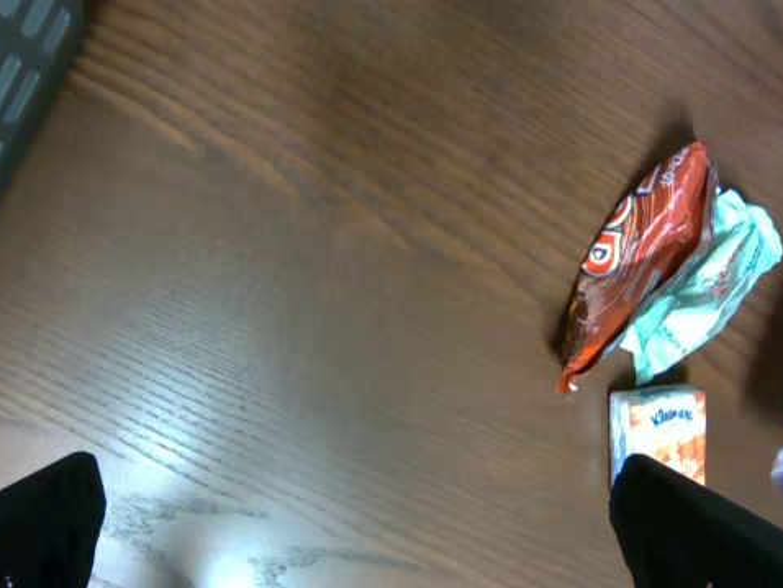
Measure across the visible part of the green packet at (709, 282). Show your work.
Physical size ≈ 12.4 cm
Opposite edges: (638, 383), (761, 210)
Size in pixels = sqrt((761 - 638)^2 + (383 - 210)^2) = 212 px
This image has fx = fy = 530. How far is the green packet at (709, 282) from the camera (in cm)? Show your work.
Depth = focal length * physical size / size in pixels = 530 * 12.4 / 212 = 31.0 cm
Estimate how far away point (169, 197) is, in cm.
30.2
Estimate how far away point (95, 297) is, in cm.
30.2
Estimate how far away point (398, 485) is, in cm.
33.5
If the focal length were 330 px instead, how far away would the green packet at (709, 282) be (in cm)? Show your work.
Depth = focal length * physical size / size in pixels = 330 * 12.4 / 212 = 19.3 cm
